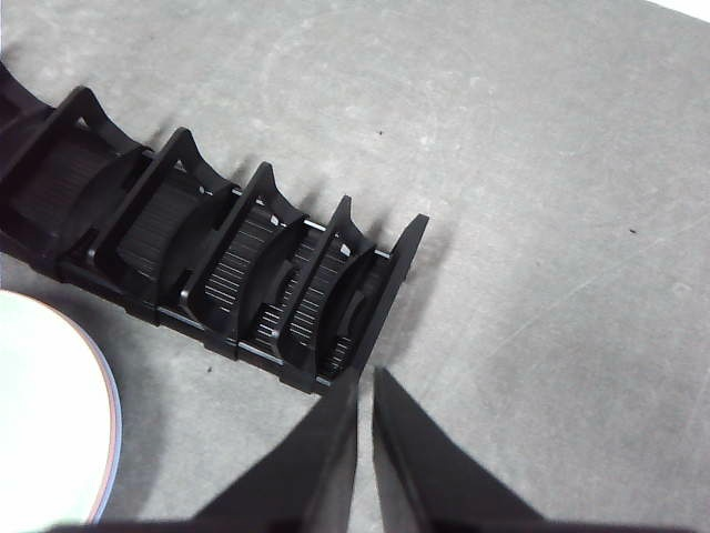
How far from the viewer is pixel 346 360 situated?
1.043ft

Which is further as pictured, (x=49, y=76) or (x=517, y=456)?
(x=49, y=76)

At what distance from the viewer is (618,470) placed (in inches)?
13.30

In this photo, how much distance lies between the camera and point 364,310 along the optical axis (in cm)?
34.2

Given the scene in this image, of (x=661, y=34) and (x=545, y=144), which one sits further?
(x=661, y=34)

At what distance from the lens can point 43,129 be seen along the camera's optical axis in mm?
313

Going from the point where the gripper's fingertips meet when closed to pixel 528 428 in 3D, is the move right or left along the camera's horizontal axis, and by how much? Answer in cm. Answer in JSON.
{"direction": "right", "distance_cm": 11.2}

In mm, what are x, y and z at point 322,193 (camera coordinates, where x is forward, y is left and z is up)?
(407, 34, 58)

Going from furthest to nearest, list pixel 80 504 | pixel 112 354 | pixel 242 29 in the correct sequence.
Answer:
pixel 242 29, pixel 112 354, pixel 80 504

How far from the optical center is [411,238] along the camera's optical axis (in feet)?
1.01

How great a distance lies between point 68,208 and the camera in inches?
12.96

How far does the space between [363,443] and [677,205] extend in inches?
13.12

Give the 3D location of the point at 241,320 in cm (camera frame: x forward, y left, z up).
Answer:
(33.2, 8.1, -3.7)

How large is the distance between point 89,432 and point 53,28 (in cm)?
36.7

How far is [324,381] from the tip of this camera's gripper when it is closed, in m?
0.21

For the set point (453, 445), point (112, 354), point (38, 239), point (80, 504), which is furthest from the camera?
point (112, 354)

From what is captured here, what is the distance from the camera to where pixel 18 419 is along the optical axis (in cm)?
31.0

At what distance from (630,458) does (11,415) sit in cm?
40.3

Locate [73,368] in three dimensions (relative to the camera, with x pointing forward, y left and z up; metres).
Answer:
(0.315, 0.182, -0.065)

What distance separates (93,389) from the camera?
307 mm

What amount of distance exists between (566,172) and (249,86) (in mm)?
289

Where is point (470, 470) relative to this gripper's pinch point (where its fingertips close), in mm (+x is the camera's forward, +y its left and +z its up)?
(-46, -15, -2)

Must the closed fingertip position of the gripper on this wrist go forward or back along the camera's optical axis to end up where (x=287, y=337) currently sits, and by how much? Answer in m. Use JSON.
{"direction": "forward", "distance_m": 0.172}

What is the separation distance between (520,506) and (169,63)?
0.48 m

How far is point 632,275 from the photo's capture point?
400mm

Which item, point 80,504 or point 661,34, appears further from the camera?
point 661,34

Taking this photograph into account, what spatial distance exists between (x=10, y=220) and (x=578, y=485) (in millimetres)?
398
